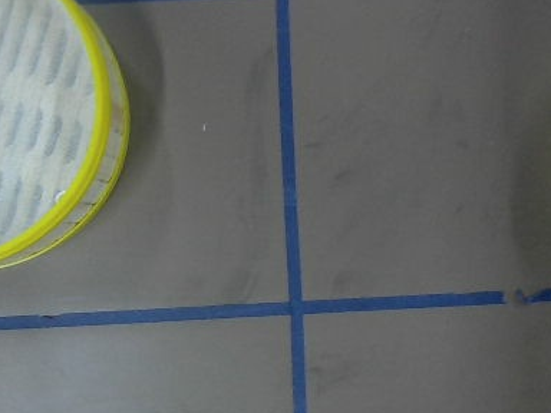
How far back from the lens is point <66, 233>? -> 0.471 m
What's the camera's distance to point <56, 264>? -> 0.492 m
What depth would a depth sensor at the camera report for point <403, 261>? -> 0.492 m
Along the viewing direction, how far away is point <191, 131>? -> 0.496 m
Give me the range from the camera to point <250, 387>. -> 0.489 m
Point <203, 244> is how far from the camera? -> 0.493 m
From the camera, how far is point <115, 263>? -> 0.493 m
